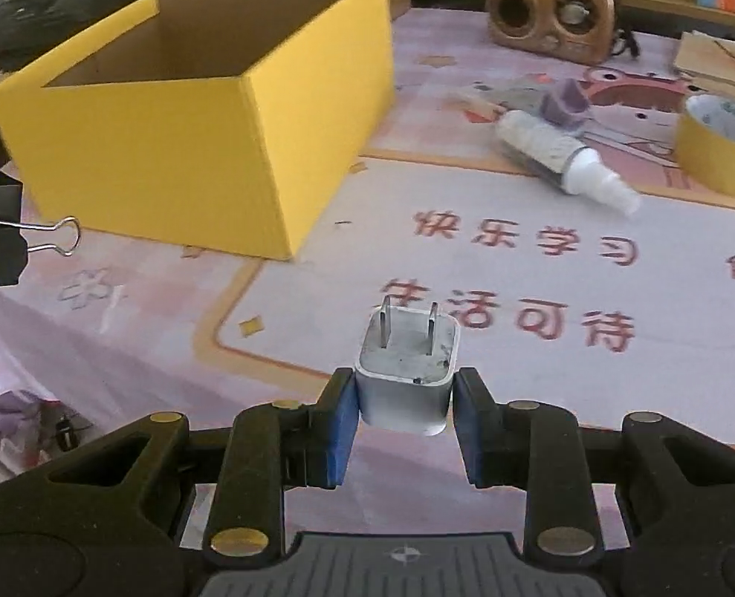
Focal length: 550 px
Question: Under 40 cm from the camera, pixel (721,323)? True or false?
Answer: true

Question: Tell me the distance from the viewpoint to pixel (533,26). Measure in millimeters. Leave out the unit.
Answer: 484

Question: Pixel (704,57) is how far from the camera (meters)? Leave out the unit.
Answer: 0.469

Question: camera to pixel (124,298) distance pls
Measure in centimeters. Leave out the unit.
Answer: 31.9

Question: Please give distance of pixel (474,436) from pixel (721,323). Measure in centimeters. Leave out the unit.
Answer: 22.8

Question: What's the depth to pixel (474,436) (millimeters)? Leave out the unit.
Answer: 98

